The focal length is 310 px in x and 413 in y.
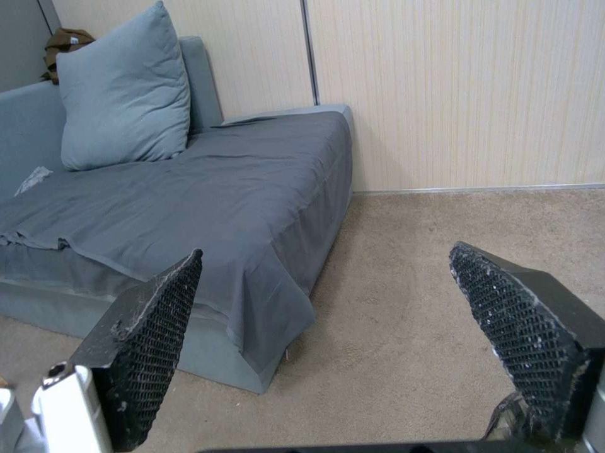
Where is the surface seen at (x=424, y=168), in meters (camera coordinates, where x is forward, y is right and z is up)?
(1.090, 0.437, 0.170)

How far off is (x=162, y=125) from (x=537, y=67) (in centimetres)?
114.5

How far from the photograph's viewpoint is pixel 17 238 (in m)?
0.74

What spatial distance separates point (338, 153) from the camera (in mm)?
919

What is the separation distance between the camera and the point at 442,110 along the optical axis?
0.99 metres

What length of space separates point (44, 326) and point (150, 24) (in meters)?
0.82

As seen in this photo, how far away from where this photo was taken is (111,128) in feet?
3.47

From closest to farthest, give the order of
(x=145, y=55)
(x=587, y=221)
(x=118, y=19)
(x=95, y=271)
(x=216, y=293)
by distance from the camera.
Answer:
(x=216, y=293), (x=95, y=271), (x=587, y=221), (x=145, y=55), (x=118, y=19)

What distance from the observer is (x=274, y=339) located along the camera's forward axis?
565 millimetres

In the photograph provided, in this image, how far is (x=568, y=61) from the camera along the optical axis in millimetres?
825

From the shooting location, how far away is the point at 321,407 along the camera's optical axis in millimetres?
614

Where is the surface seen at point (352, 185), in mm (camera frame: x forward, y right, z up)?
(1214, 202, 138)

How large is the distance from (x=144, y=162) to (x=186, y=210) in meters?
0.47

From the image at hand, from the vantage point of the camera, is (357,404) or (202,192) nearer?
(357,404)

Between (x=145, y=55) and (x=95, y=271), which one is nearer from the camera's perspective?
(x=95, y=271)

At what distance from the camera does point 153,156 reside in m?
1.02

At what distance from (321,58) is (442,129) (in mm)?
445

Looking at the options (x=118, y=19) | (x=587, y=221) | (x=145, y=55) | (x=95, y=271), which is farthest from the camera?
(x=118, y=19)

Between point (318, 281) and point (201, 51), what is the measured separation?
0.80 m

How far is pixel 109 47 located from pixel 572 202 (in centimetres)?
154.0

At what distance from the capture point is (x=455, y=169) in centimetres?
105.2

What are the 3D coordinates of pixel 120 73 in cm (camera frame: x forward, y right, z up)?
(104.8, -62.0, 41.0)

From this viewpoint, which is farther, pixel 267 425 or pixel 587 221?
pixel 587 221
